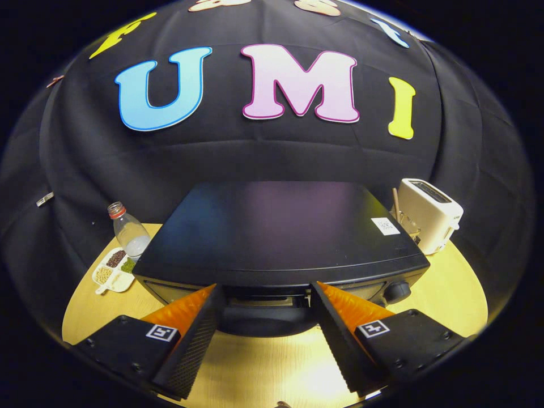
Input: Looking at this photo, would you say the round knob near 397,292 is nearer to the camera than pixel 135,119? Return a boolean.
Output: true
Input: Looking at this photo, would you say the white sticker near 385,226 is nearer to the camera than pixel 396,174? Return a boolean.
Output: true
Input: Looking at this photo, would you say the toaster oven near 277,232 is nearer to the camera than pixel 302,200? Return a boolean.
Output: true
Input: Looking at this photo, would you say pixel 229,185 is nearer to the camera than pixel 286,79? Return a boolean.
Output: true
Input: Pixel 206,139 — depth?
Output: It's roughly 50.2 centimetres from the lens.
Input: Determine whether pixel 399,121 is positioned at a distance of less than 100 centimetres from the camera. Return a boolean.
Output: true
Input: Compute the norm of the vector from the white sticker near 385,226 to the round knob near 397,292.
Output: Somewhere around 10.1 centimetres.
